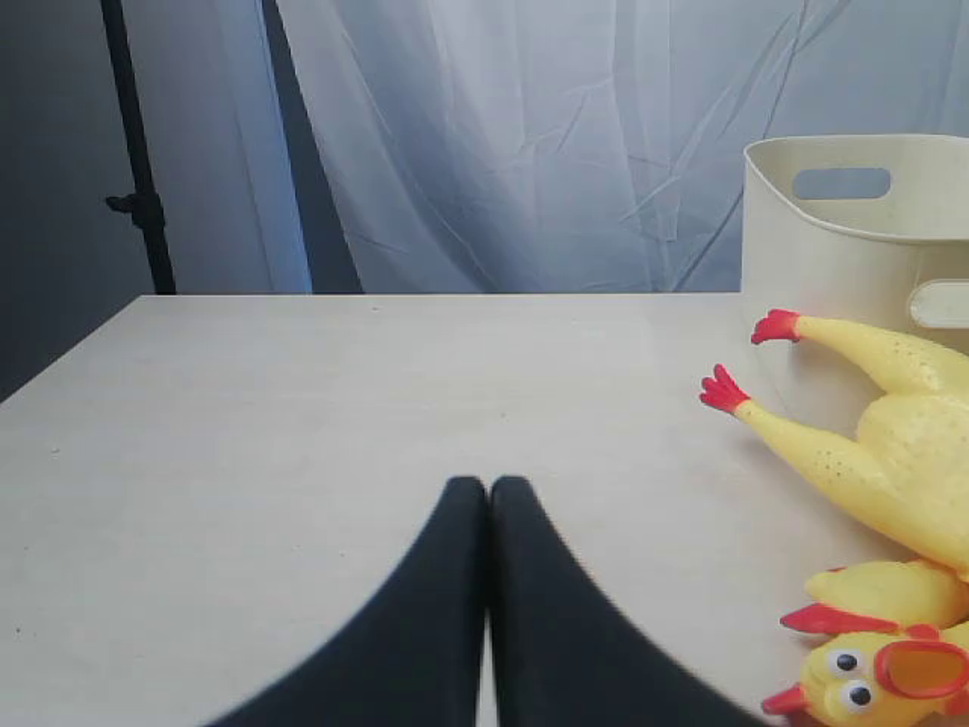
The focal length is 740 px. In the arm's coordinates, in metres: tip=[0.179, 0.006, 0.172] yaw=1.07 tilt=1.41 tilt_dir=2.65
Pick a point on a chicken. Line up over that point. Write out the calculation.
Chicken: pixel (894, 446)
Spot straight below the gripper: below the picture
Offset right in the picture ≈ 0.178 m
Offset up in the picture ≈ 0.177 m
Picture right, in the arm's axes = (cos(yaw), sin(yaw)) = (cos(1.07), sin(1.07)) = (0.480, 0.877)
Picture up, in the arm's axes = (-sin(yaw), cos(yaw)) = (-0.877, 0.480)
Move = offset right × picture right + offset up × picture up = 0.178 × (0.480, 0.877) + 0.177 × (-0.877, 0.480) = (-0.070, 0.241) m
Goal = tip + move = (0.179, 0.006) + (-0.070, 0.241) = (0.109, 0.247) m
Distance to move = √((-0.070)² + 0.241²) = 0.251 m
Lined up to begin with (within 0.02 m)? 0.251 ≥ 0.02, so no
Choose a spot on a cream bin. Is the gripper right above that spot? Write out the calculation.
Cream bin: pixel (803, 250)
Spot straight below the gripper: below the picture
Offset right in the picture ≈ 0.181 m
Offset up in the picture ≈ 0.311 m
Picture right, in the arm's axes = (cos(yaw), sin(yaw)) = (cos(1.07), sin(1.07)) = (0.480, 0.877)
Picture up, in the arm's axes = (-sin(yaw), cos(yaw)) = (-0.877, 0.480)
Move = offset right × picture right + offset up × picture up = 0.181 × (0.480, 0.877) + 0.311 × (-0.877, 0.480) = (-0.186, 0.308) m
Goal = tip + move = (0.179, 0.006) + (-0.186, 0.308) = (-0.007, 0.314) m
Distance to move = √((-0.186)² + 0.308²) = 0.360 m
Lined up (within 0.02 m)? 0.360 ≥ 0.02, so no
